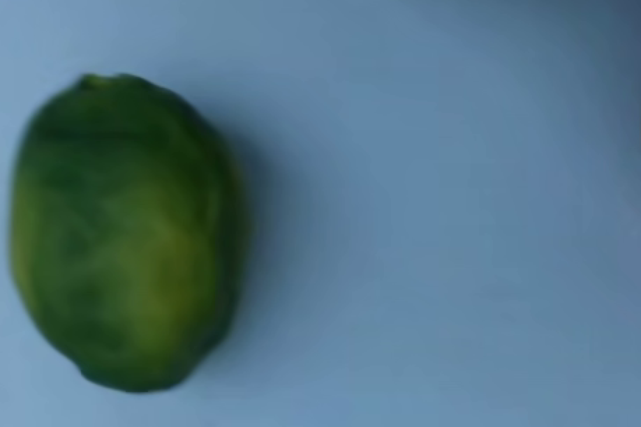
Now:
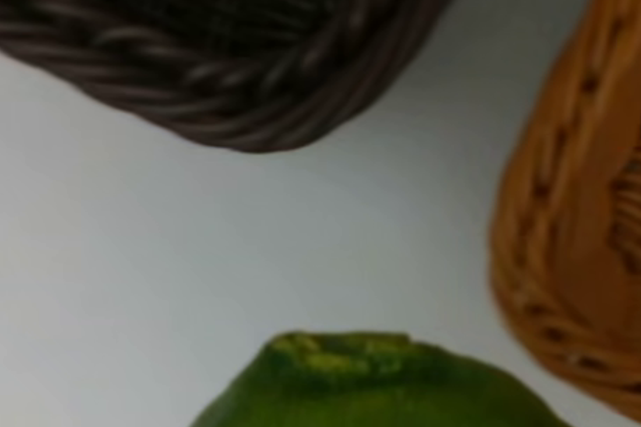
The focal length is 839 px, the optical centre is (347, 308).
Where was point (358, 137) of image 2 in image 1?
[510, 2]
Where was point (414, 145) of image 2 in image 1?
[562, 20]
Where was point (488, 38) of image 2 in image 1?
out of view
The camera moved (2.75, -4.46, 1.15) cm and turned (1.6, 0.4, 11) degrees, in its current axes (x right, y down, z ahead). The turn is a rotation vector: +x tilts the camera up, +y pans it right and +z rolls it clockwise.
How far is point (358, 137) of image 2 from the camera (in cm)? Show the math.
In image 1: (510, 2)
Lens distortion: small
Without the rotation = (510, 2) rotated by (-1.6, -0.4, -11) degrees = (444, 4)
Shift in y = 4 - 137 = -133 px
Pixels from centre = 4 - 308 = -304 px
Depth = (focal length · move down - pixels from centre · move ahead) / shift = (839 · (-4.46) - (-304) · 1.15) / (-133) = (-3741.94 - (-349.6)) / (-133) = -3392.34 / (-133) = 25.5 cm
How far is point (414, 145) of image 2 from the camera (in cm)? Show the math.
In image 1: (562, 20)
Lens distortion: small
Without the rotation = (562, 20) rotated by (-1.6, -0.4, -11) degrees = (498, 12)
Shift in y = 12 - 145 = -133 px
Pixels from centre = 12 - 308 = -296 px
Depth = (focal length · move down - pixels from centre · move ahead) / shift = (839 · (-4.46) - (-296) · 1.15) / (-133) = (-3741.94 - (-340.4)) / (-133) = -3401.54 / (-133) = 25.6 cm
